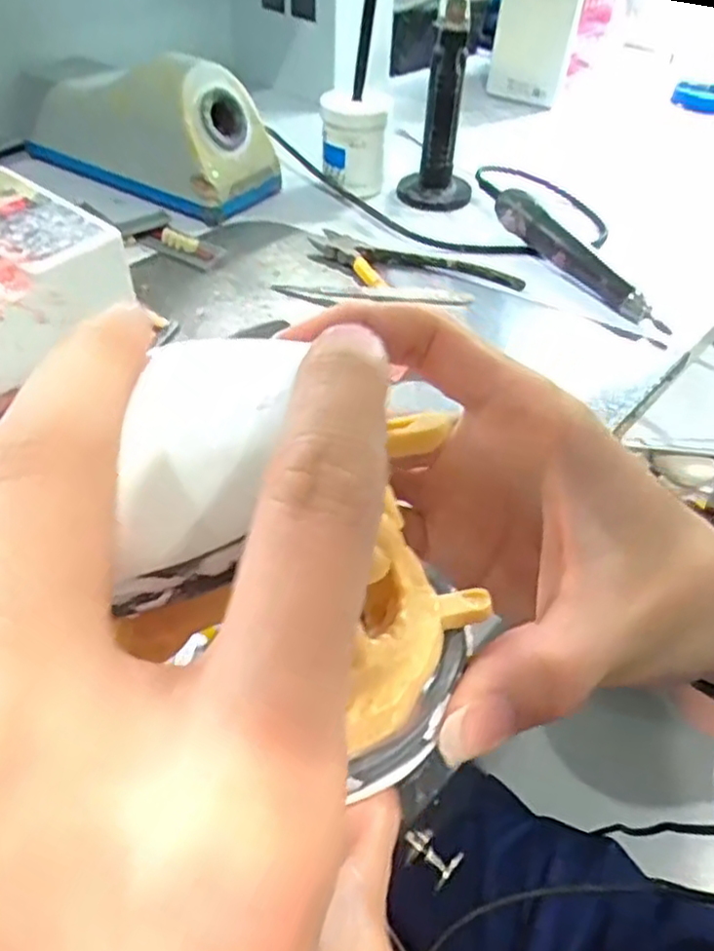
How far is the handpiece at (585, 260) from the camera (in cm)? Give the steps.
Endpoints: (503, 190), (666, 334)
Physical span ≈ 14.9 cm
Span in pixels = sqrt((666 - 503)^2 + (334 - 190)^2) = 217 px
Focal length ≈ 710 px
Depth = focal length * physical span / span in pixels = 710 * 14.9 / 217 = 48.8 cm
